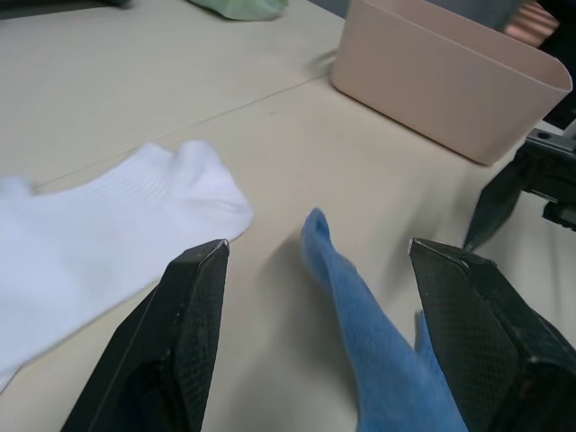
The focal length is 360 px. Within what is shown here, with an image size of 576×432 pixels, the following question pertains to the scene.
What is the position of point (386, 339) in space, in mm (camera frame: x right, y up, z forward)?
(39, -48, 141)

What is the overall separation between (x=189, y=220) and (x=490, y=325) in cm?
18.9

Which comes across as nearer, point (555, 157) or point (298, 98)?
point (555, 157)

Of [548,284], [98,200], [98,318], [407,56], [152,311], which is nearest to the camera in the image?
[152,311]

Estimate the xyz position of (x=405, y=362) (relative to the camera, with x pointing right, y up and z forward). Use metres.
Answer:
(0.046, -0.056, 0.138)

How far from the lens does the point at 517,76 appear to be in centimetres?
33.0

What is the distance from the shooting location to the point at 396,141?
376 millimetres

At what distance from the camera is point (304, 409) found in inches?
6.32

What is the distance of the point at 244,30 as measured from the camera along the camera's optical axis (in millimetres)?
495

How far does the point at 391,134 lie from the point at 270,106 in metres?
0.134

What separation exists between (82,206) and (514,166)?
0.243 m

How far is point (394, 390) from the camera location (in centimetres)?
13.6

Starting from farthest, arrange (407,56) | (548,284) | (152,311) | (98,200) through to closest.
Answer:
(407,56) → (548,284) → (98,200) → (152,311)

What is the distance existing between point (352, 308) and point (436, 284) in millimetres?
79

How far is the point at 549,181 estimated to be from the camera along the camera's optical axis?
7.49 inches

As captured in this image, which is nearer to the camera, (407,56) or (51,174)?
(51,174)

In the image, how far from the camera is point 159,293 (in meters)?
0.067

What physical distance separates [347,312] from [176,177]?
0.150 meters

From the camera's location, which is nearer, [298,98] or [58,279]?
[58,279]

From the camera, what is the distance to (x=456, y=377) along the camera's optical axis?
0.237 ft

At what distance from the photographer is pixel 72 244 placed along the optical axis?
0.187 metres

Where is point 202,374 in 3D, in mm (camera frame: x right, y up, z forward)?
(-16, -30, 68)

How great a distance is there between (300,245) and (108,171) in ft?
0.448
